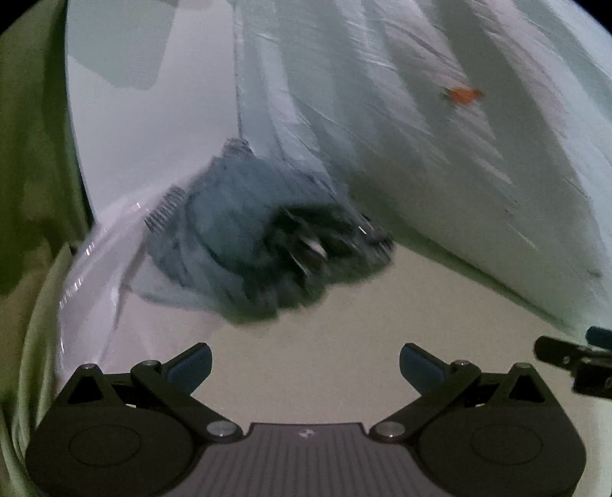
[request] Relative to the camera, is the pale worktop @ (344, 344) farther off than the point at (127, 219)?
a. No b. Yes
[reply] a
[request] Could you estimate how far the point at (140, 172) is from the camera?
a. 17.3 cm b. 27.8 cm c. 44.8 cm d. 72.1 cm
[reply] c
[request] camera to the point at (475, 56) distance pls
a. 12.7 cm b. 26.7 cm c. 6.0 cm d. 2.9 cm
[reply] b
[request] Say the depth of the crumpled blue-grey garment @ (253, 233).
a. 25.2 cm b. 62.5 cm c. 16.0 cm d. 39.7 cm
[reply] d
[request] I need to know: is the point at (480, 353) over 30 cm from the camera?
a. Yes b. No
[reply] a
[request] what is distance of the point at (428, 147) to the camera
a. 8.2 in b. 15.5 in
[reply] b
